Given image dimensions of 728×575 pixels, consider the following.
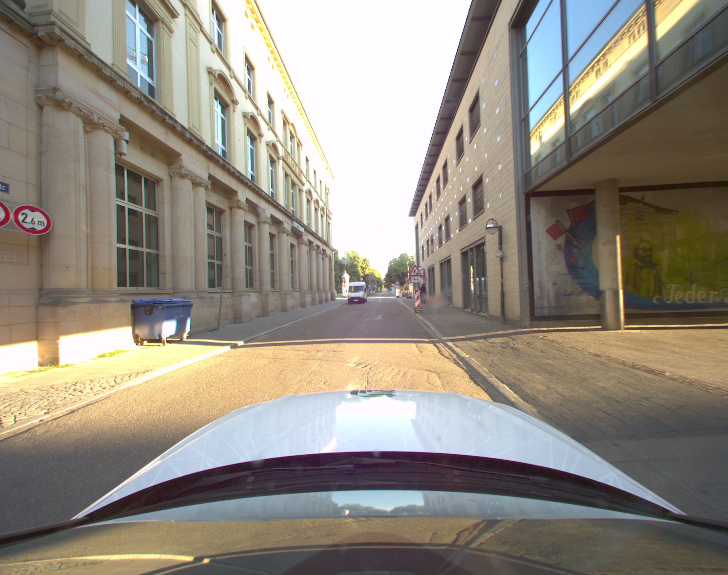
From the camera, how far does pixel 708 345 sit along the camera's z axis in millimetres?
5503

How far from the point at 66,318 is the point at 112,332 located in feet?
3.55

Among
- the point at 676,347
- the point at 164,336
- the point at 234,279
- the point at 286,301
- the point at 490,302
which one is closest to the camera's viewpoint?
the point at 676,347

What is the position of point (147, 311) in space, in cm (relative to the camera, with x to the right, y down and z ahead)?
(-627, 70, 769)

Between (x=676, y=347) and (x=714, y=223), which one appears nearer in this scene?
(x=676, y=347)

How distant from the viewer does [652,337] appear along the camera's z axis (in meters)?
6.41

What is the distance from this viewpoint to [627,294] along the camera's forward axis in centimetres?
833

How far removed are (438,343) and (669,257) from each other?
24.9 ft

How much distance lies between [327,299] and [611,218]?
2817cm

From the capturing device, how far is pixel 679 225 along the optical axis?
27.2 feet

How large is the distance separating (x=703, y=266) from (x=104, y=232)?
1684cm

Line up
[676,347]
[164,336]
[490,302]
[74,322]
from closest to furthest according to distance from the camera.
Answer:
[676,347]
[74,322]
[164,336]
[490,302]

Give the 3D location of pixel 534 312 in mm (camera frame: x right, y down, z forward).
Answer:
(5128, 831, 8448)

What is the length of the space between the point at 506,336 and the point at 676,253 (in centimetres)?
599

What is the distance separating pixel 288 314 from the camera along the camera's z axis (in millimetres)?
17817

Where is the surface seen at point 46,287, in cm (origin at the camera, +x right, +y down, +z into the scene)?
(-718, 4, 606)

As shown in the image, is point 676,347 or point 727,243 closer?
point 676,347

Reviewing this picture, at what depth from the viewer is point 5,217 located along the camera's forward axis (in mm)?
5243

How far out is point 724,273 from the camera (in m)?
8.17

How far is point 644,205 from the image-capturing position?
8.34m

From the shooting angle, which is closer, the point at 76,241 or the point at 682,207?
the point at 76,241

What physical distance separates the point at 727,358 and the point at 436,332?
19.9 ft

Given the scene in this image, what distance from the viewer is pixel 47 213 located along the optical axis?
584 cm
